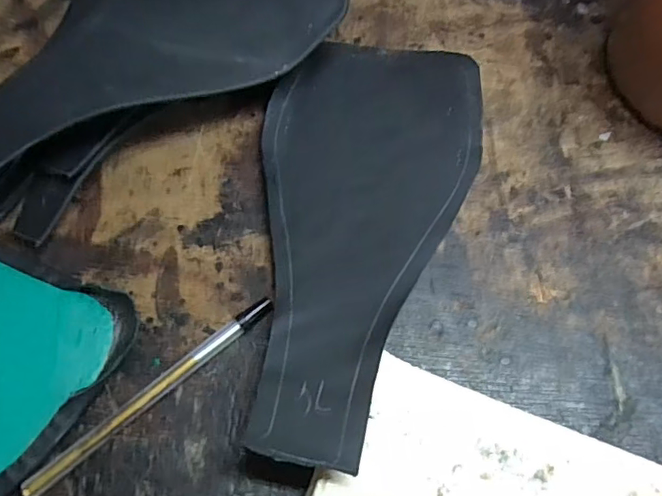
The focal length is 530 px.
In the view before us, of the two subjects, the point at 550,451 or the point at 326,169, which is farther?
the point at 326,169

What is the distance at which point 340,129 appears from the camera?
27.1 centimetres

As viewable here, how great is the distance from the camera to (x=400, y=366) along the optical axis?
0.677 ft

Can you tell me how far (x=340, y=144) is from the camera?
268 millimetres

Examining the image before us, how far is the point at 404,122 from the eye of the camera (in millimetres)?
273

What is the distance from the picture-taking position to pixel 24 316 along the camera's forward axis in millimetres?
226

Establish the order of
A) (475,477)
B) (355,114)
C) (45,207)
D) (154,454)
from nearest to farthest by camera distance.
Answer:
(475,477) → (154,454) → (45,207) → (355,114)

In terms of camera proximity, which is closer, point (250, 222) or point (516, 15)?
point (250, 222)

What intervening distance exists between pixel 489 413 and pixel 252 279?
0.379ft

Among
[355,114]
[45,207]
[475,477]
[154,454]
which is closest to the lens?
[475,477]

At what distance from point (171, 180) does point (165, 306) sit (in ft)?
0.212

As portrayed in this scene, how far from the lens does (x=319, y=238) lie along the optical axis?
0.789 ft

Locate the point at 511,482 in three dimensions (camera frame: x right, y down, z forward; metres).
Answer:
(0.065, 0.084, 0.190)

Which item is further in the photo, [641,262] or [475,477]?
[641,262]

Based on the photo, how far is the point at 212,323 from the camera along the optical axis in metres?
0.234

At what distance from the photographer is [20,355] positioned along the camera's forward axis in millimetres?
218

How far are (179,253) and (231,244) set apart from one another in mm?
24

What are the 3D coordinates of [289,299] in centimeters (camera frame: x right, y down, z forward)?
(-1.7, 2.1, 21.9)

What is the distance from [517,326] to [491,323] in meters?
0.012

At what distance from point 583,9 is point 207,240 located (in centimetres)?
25.3

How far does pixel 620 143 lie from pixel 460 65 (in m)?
0.092

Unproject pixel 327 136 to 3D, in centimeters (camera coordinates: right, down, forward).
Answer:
(-0.2, -5.7, 26.9)

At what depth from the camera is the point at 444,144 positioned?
265 millimetres
